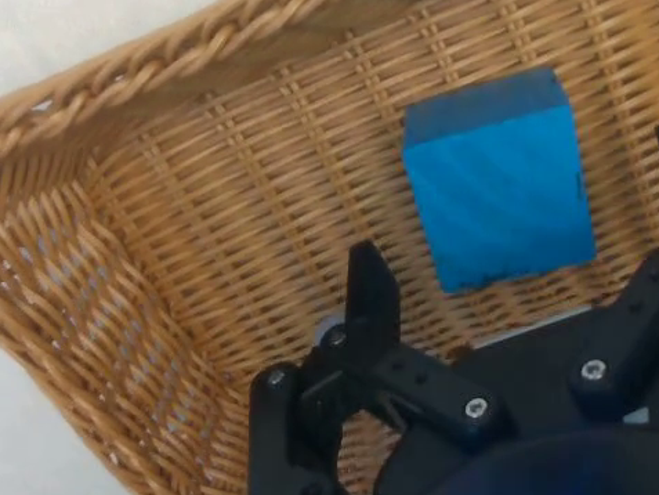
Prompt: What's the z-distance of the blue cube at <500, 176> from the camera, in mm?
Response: 248 millimeters.

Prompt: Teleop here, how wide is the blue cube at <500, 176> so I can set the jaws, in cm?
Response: 5.0 centimeters.

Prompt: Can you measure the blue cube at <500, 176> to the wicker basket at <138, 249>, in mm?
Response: 150 millimeters.

